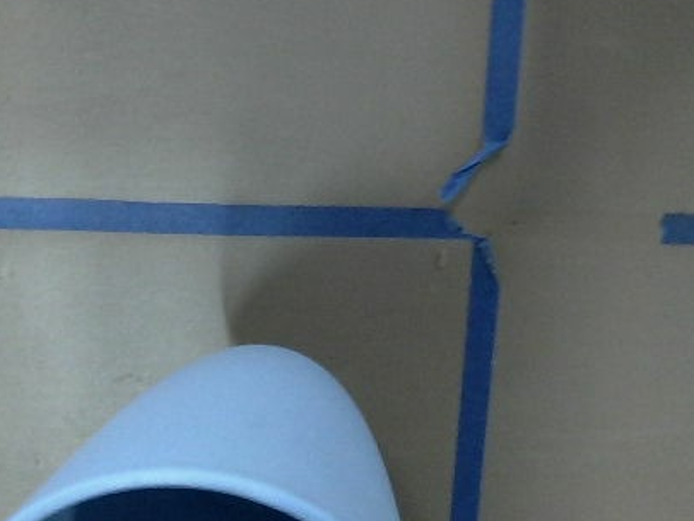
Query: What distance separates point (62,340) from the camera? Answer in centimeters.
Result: ~26.3 centimeters
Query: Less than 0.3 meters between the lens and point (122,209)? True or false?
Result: true
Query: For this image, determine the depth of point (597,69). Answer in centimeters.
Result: ~24.5 centimeters
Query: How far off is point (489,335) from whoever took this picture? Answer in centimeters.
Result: ~26.3 centimeters
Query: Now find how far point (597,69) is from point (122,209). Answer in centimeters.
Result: ~15.4 centimeters
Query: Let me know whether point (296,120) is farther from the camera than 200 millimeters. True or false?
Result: true
